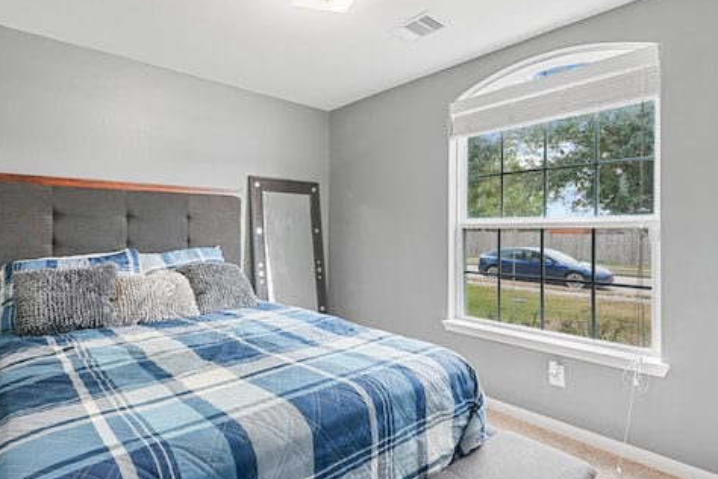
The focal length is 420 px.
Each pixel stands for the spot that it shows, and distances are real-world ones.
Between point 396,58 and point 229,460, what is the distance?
2758 mm

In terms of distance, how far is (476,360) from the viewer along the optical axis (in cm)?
304

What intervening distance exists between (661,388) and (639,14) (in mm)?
1930

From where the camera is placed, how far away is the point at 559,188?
2.75 m

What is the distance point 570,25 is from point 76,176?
3189 millimetres

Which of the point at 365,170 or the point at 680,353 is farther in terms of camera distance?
the point at 365,170

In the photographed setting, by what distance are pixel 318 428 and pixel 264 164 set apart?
9.34 feet

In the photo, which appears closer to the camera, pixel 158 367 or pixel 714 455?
pixel 158 367

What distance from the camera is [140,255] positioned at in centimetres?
254

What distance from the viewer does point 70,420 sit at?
0.96 metres

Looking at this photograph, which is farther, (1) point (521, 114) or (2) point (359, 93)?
(2) point (359, 93)

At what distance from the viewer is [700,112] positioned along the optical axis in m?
2.21

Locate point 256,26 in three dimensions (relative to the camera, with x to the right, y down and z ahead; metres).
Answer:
(-0.62, -1.27, 2.44)

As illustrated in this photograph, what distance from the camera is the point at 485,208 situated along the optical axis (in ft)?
10.2

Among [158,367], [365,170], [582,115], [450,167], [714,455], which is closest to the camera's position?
[158,367]

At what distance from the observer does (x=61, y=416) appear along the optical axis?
0.99 meters

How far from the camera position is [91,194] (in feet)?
8.27

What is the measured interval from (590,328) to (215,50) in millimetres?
2926

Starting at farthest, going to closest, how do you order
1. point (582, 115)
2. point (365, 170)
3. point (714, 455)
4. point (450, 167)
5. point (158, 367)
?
1. point (365, 170)
2. point (450, 167)
3. point (582, 115)
4. point (714, 455)
5. point (158, 367)

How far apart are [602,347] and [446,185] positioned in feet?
4.61

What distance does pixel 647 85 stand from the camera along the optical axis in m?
2.36

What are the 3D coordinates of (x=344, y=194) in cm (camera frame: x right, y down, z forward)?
(-16, -42, 396)

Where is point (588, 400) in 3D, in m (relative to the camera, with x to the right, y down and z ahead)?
(1.28, 0.92, 2.54)
